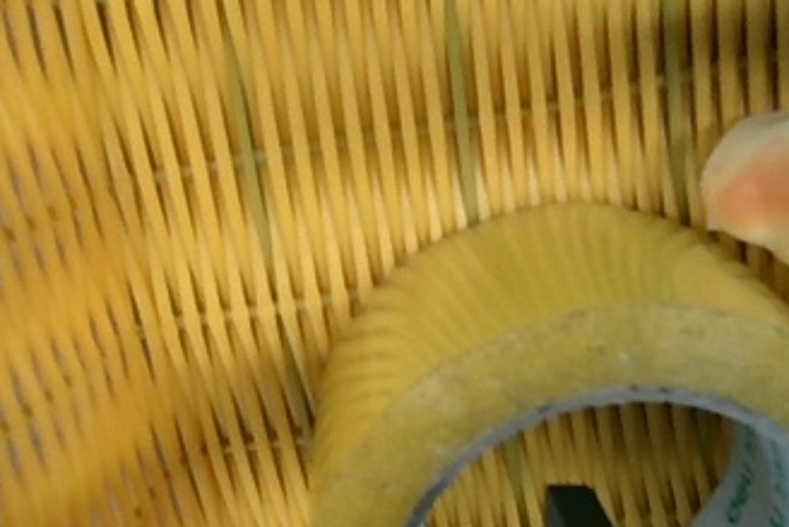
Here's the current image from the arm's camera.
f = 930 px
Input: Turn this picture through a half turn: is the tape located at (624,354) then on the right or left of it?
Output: Left
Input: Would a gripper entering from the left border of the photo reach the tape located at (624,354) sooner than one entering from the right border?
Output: No
